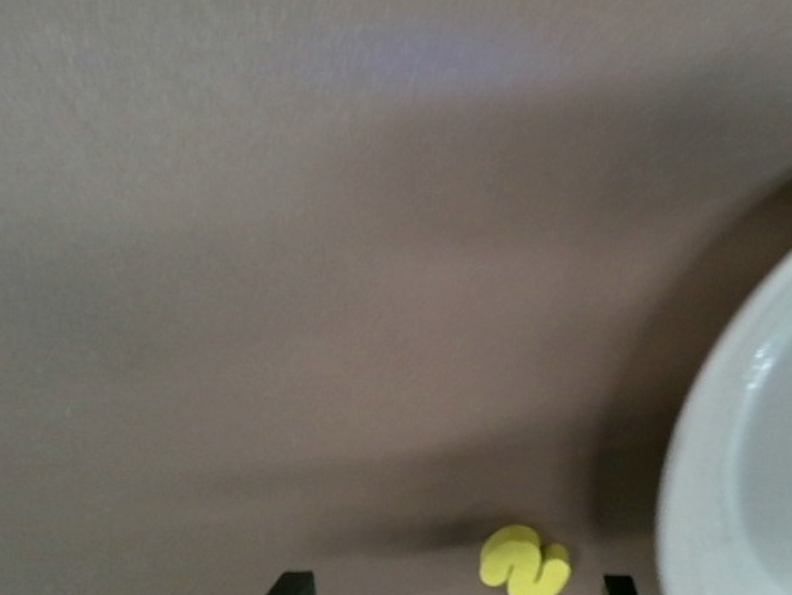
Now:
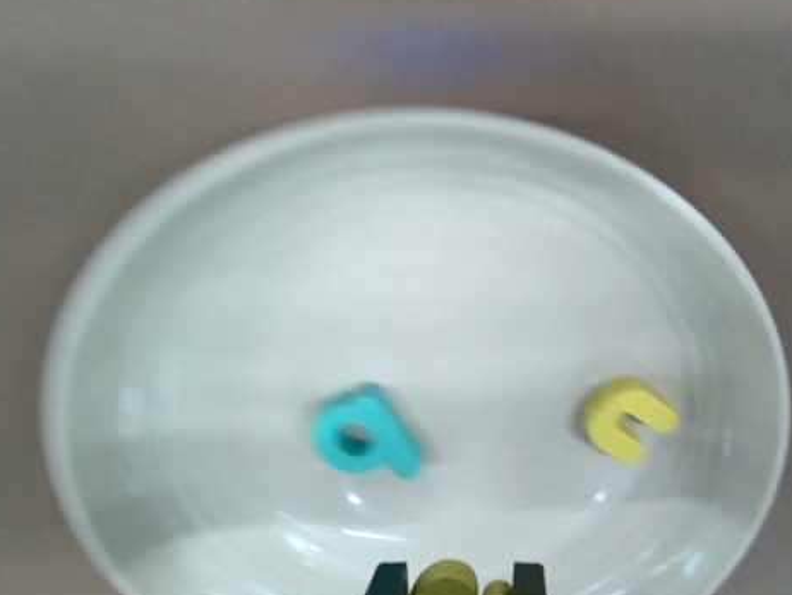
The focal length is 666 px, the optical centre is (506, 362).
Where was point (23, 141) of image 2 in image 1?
[627, 188]
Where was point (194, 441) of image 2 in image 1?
[736, 483]
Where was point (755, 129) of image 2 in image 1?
out of view
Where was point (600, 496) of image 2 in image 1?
out of view
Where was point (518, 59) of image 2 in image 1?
out of view
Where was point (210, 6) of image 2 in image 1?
out of view
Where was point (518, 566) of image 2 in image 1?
on the gripper
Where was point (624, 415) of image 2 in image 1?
out of view
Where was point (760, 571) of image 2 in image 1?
out of view
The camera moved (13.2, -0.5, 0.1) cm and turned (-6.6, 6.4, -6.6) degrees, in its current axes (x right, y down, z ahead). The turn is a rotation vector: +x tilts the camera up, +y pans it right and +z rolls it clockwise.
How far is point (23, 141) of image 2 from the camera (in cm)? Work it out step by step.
Match in image 1: (627, 188)
Lens distortion: small
Without the rotation = (627, 188) rotated by (6.6, -6.4, 6.6) degrees = (578, 118)
Parallax in x = 578 − 23 = 555 px
Pixels from centre = 578 − 506 = 72 px
Depth = (focal length × move right − pixels from centre × move ahead) / parallax = (666 × 13.2 − 72 × 0.1) / 555 = (8791.2 − 7.2) / 555 = 8784 / 555 = 15.8 cm
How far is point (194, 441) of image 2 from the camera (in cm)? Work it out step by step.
Match in image 1: (736, 483)
Lens distortion: small
Without the rotation = (736, 483) rotated by (6.6, -6.4, 6.6) degrees = (642, 423)
Parallax in x = 642 − 194 = 448 px
Pixels from centre = 642 − 506 = 136 px
Depth = (focal length × move right − pixels from centre × move ahead) / parallax = (666 × 13.2 − 136 × 0.1) / 448 = (8791.2 − 13.6) / 448 = 8777.6 / 448 = 19.6 cm
